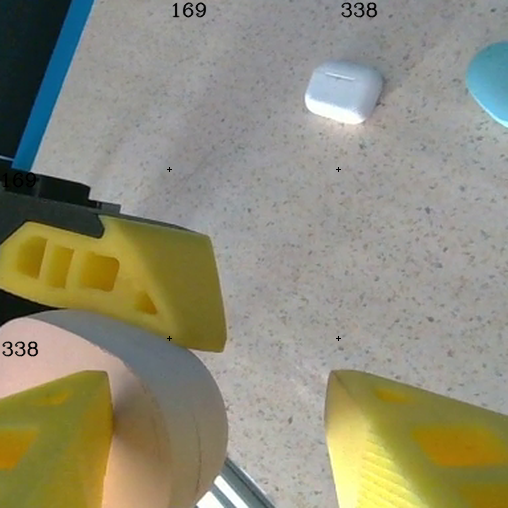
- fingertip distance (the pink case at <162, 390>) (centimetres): 1.1
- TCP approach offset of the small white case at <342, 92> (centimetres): 32.5
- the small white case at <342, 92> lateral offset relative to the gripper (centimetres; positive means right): +9.8
